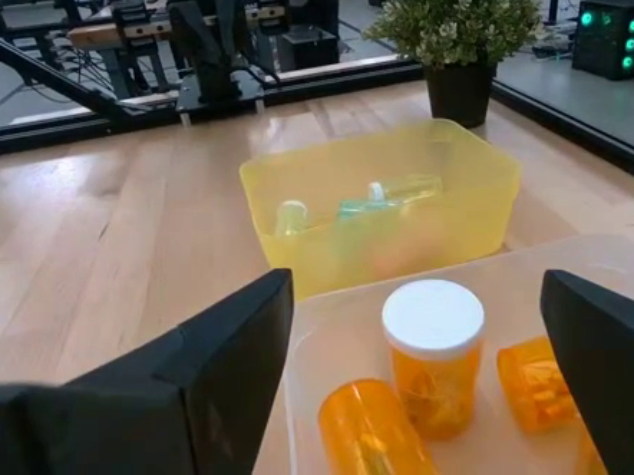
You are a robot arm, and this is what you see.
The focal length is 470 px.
<question>Pulling the toppled orange bottle at (538, 396) toward the side edge of the photo it's farthest from: left or right?
A) right
B) left</question>
<answer>B</answer>
<question>An arrow drawn on the photo from the translucent orange medicine bottle at (433, 316) to the toppled orange bottle at (538, 396) points which way horizontally, right or left?
A) right
B) left</question>
<answer>A</answer>
